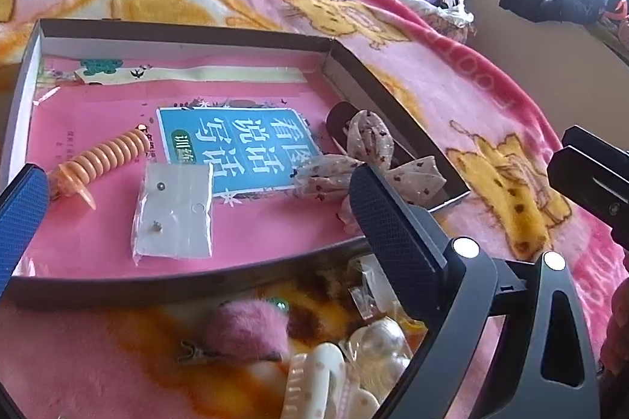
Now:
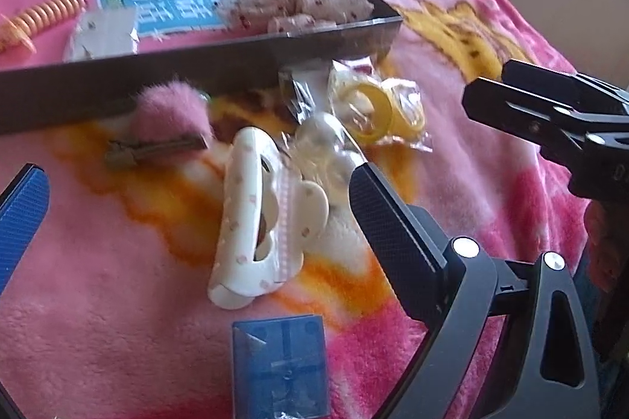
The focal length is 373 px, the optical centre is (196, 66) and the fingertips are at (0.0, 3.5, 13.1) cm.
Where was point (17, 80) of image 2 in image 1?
[92, 287]
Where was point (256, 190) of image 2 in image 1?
[322, 405]
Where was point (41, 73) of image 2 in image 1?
[118, 284]
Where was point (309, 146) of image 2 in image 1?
[369, 351]
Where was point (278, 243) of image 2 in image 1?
out of view
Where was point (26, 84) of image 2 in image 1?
[100, 289]
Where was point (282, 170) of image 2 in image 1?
[344, 380]
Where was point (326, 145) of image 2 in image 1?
[385, 352]
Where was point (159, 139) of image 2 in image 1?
[238, 356]
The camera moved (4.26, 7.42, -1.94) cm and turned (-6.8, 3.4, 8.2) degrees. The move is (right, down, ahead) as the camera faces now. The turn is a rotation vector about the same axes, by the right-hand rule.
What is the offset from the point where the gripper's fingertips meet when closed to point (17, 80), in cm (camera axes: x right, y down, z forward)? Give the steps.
In image 1: (92, 287)
Lens distortion: too large to triangulate
Depth by eye ≈ 15.5 cm
Right of the camera ≈ -8.1 cm
Down from the camera ≈ 0.6 cm
Offset = (right, down, depth) - fingertips = (-8.1, 0.6, 15.5) - (0.0, 3.5, 13.1) = (-8.1, -2.9, 2.4) cm
Would the fingertips close on that exact spot? no
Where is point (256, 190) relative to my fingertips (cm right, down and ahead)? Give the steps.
In image 1: (322, 405)
Lens distortion: too large to triangulate
Depth by eye ≈ 14.1 cm
Right of the camera ≈ 2.4 cm
Down from the camera ≈ 4.9 cm
Offset = (right, down, depth) - fingertips = (2.4, 4.9, 14.1) - (0.0, 3.5, 13.1) = (2.4, 1.4, 1.0) cm
Would the fingertips close on that exact spot? maybe
